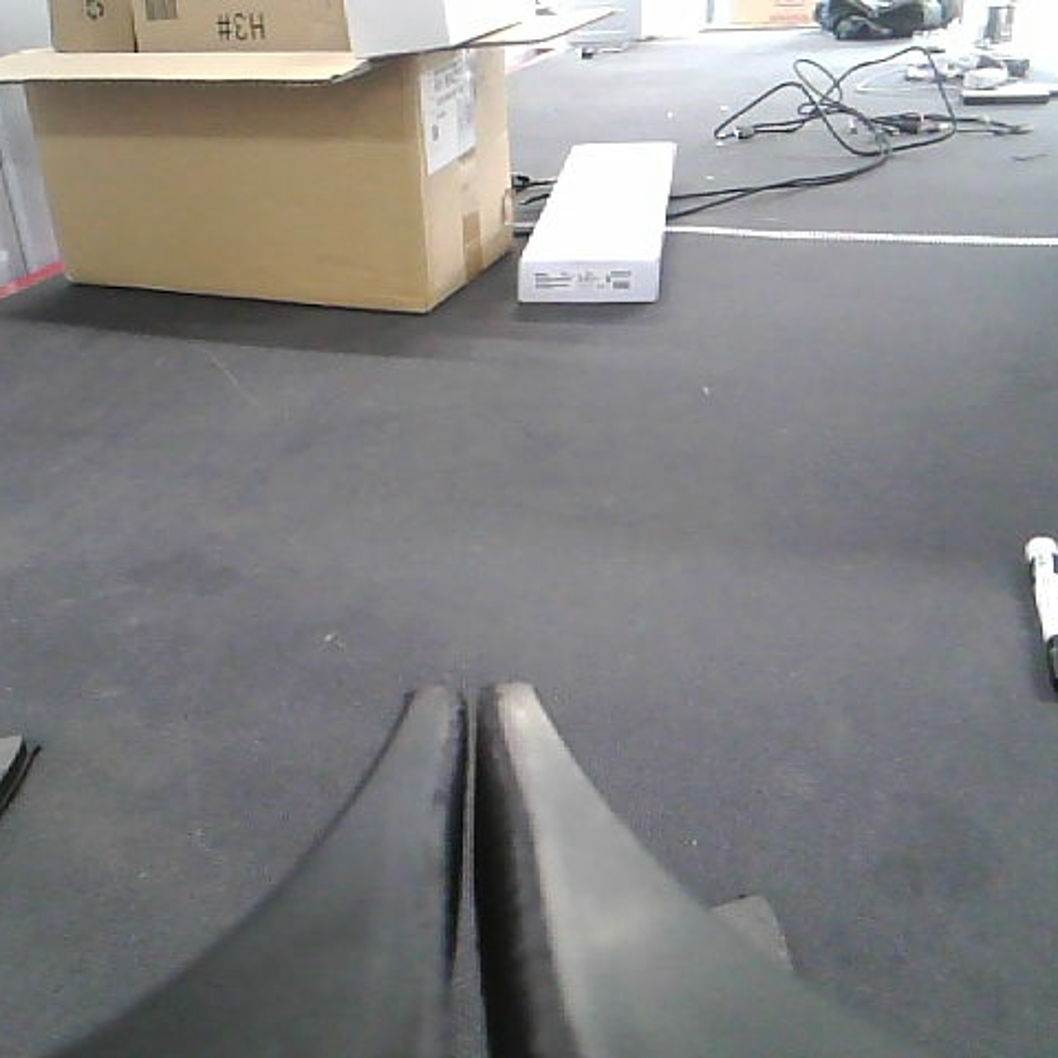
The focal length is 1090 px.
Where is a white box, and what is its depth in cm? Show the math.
Location: (598, 232)
Edges: (538, 222), (664, 222)
Size in pixels = 664 - 538 = 126 px
True size ≈ 13.5 cm
Distance from the camera = focal length · true size / size in pixels = 1090 · 13.5 / 126 = 116.8 cm
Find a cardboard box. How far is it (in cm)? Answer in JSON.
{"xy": [325, 177], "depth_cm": 106.1}
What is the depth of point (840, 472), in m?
0.75
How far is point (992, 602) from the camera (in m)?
0.61
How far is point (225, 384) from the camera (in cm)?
96.2
